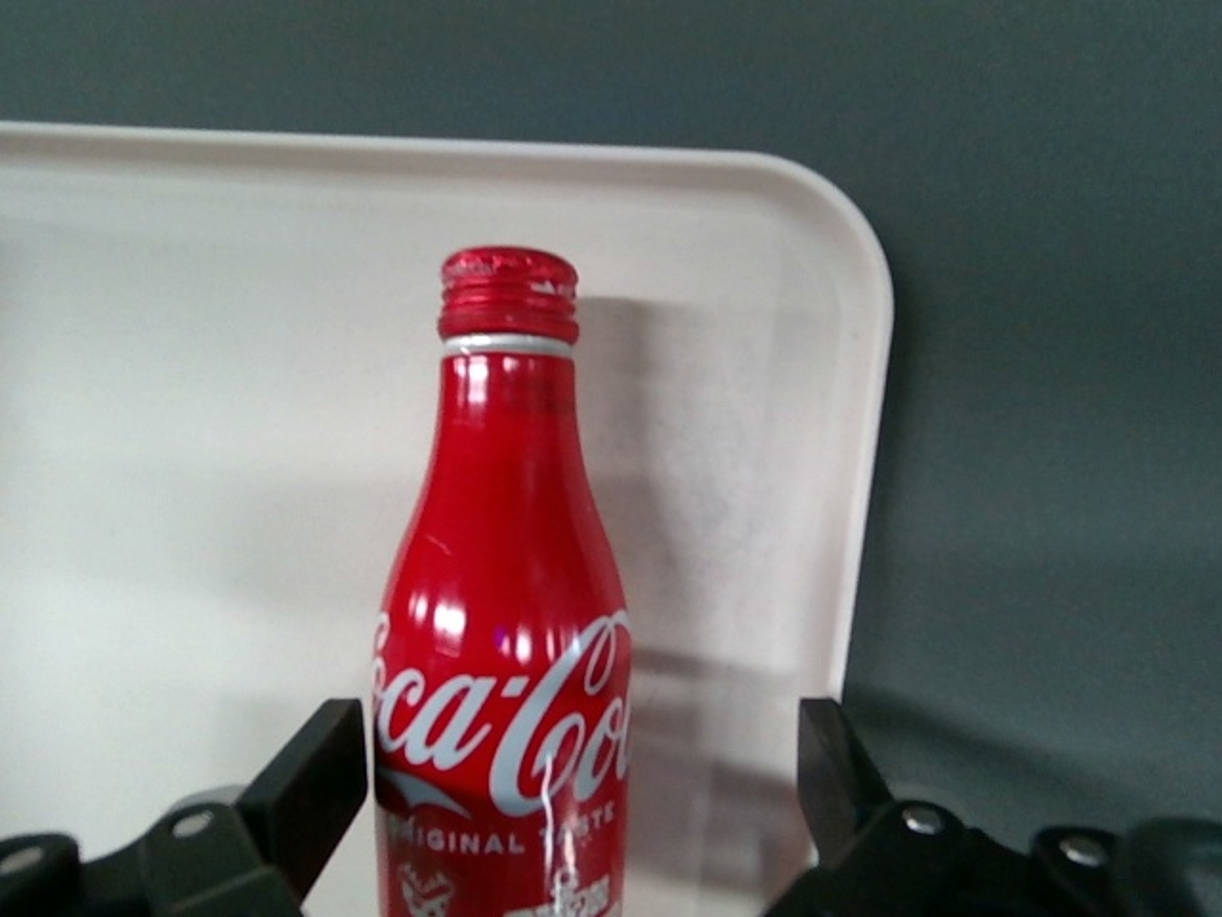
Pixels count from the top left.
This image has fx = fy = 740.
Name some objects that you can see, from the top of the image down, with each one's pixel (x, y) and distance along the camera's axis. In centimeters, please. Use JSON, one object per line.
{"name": "white plastic tray", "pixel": [220, 352], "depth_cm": 20.6}
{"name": "red Coca-Cola bottle", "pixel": [501, 707], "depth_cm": 12.9}

